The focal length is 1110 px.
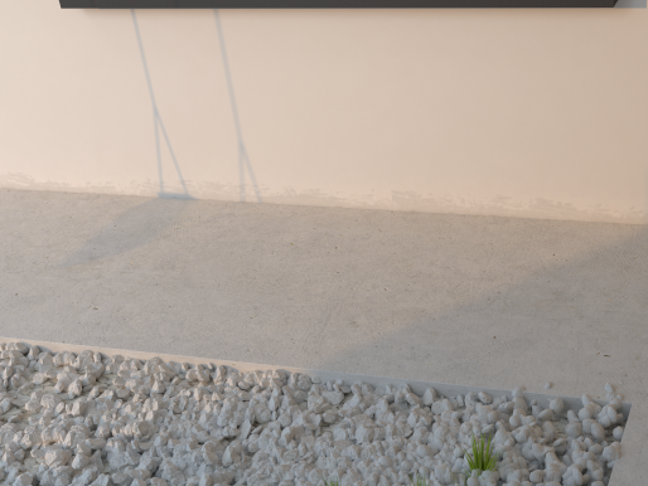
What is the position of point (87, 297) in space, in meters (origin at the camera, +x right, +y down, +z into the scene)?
(-0.79, 0.19, 3.82)

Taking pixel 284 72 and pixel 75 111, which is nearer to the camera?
pixel 284 72

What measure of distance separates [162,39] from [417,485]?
7.48ft

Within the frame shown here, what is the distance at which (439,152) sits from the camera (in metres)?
3.97

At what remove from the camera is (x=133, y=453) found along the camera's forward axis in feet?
9.78

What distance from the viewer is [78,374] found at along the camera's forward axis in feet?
11.3

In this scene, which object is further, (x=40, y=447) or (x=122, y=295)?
(x=122, y=295)

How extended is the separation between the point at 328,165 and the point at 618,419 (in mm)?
1708

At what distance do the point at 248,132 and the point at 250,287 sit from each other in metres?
0.75

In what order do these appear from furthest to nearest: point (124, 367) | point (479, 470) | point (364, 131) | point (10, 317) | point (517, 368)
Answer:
point (364, 131)
point (10, 317)
point (124, 367)
point (517, 368)
point (479, 470)

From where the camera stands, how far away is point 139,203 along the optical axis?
4.51m

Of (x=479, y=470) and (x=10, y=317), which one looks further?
(x=10, y=317)

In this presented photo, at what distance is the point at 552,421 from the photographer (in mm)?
2915

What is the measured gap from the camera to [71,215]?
14.7 ft

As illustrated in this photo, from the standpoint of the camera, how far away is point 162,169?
4.47m

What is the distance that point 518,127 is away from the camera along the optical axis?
3815 mm

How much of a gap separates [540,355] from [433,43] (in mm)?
1215

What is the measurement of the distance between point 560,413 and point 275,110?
1.73m

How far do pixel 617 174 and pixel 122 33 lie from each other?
1.85 metres

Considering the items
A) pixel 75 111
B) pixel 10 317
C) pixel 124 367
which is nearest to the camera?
pixel 124 367

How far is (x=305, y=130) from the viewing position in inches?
163

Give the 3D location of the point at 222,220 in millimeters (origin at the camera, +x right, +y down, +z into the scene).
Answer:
(-374, -76, 4256)

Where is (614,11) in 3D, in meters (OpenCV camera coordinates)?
(0.90, -0.71, 3.52)
